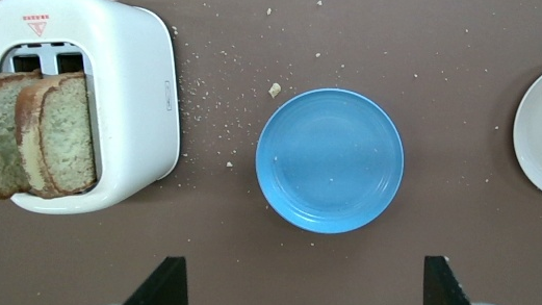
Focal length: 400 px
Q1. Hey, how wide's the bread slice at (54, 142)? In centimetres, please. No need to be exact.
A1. Best guess: 7 cm.

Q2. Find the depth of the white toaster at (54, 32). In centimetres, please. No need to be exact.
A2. 38 cm, roughly.

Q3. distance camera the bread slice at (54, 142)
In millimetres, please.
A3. That's 342 mm.

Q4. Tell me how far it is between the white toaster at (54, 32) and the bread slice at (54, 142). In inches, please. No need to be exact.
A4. Just about 4 in.

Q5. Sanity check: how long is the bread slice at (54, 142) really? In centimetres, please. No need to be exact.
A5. It's 10 cm long.

